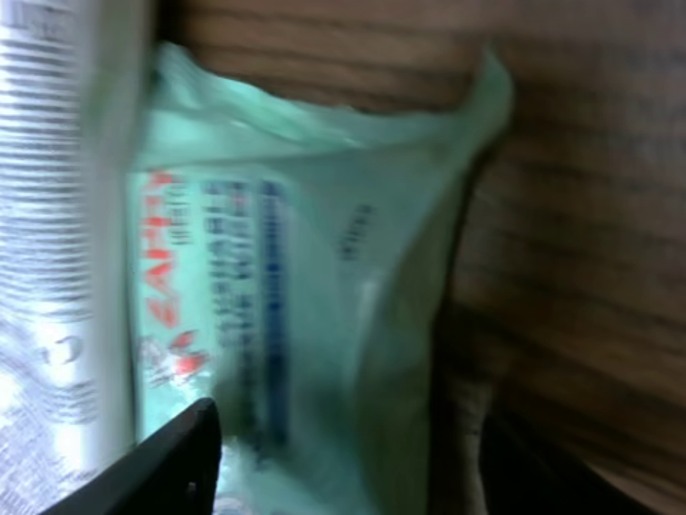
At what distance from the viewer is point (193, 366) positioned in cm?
9.1

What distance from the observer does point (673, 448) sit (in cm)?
8.7

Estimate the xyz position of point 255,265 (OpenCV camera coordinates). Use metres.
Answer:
(-0.015, 0.001, 0.081)

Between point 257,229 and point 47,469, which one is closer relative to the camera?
point 257,229

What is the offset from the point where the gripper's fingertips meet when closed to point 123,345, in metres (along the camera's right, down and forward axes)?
(-0.049, -0.015, 0.006)

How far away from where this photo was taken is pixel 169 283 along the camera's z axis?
9.1 cm

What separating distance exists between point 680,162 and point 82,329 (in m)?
0.117

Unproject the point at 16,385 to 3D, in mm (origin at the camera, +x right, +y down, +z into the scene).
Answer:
(-70, 27, 100)

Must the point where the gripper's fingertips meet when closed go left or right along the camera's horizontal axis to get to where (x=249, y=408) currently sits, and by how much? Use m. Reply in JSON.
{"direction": "left", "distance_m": 0.019}

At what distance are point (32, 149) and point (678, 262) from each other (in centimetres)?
11.7

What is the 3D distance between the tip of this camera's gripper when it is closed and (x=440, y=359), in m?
0.024

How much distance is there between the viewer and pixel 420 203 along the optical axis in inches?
3.10

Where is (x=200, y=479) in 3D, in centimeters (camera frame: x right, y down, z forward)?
(-2.6, 4.0, 8.4)

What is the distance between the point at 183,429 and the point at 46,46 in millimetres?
69

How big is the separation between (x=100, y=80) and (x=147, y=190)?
22 millimetres

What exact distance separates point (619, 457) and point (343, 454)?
5.6cm

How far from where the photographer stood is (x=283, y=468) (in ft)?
0.293

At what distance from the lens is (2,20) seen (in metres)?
0.075

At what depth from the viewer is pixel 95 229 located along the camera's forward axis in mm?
90

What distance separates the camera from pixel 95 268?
0.303 feet

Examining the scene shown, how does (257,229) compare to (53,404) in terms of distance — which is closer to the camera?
(257,229)

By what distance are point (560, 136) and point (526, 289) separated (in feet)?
0.098

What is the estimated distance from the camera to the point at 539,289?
9.1cm
